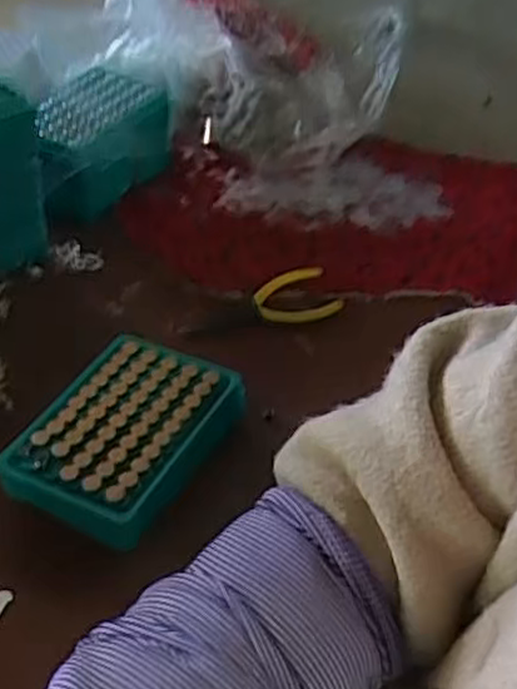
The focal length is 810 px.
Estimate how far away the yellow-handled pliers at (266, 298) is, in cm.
61.5
